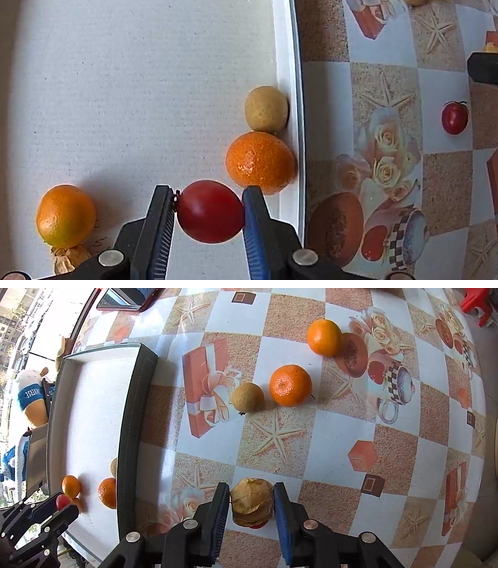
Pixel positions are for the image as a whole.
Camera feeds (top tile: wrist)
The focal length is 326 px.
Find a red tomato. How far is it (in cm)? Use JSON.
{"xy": [211, 213], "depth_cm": 10.7}
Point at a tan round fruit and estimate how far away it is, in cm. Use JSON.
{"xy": [267, 108], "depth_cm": 17.7}
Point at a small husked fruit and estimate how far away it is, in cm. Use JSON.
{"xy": [68, 259], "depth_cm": 16.0}
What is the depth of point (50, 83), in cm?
19.3
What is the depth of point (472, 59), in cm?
15.2
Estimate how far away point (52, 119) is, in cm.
19.1
